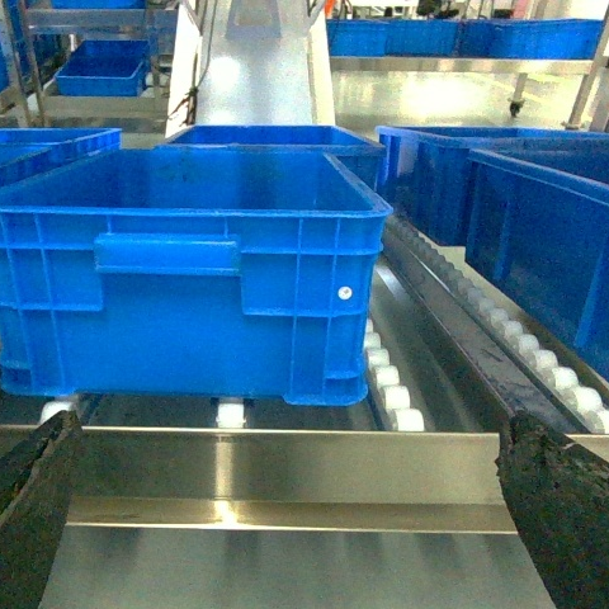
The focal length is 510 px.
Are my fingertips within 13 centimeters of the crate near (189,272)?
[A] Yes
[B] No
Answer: B
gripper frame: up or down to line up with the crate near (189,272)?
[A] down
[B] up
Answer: A
